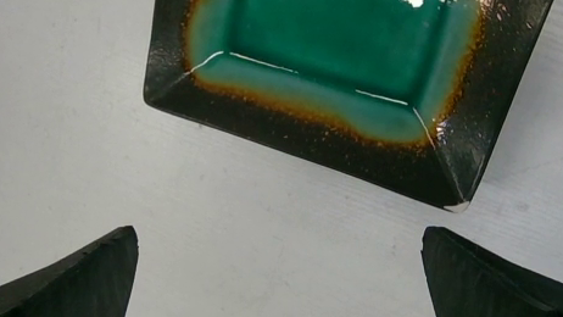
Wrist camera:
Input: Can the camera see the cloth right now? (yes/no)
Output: No.
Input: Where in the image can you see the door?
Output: I don't see the door anywhere in the frame.
